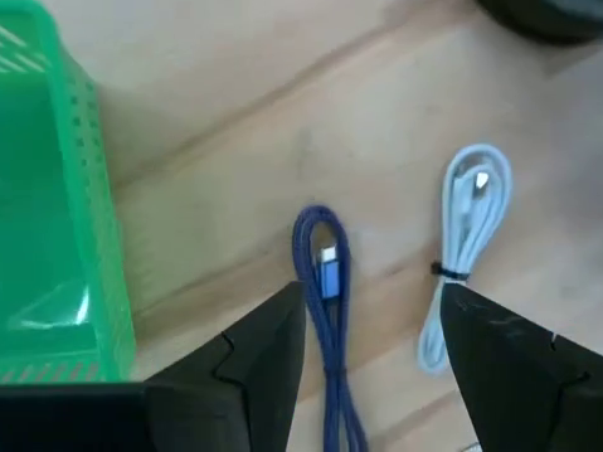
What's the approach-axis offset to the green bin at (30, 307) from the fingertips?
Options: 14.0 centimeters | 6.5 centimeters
6.5 centimeters
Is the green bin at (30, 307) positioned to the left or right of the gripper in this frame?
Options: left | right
left
